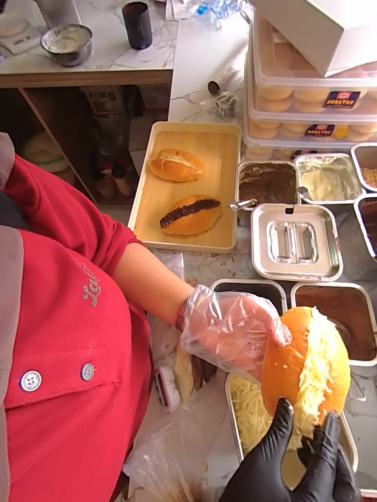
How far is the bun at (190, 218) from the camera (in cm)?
54.5
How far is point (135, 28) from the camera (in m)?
0.770
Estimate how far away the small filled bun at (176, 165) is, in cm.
60.9
